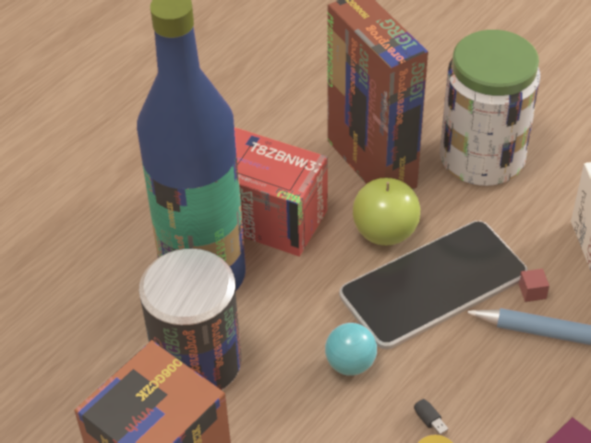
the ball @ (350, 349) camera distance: 39.1 inches
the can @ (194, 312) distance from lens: 36.7 inches
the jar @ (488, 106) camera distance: 42.4 inches
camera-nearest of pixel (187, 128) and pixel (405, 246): pixel (187, 128)
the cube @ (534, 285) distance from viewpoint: 41.6 inches
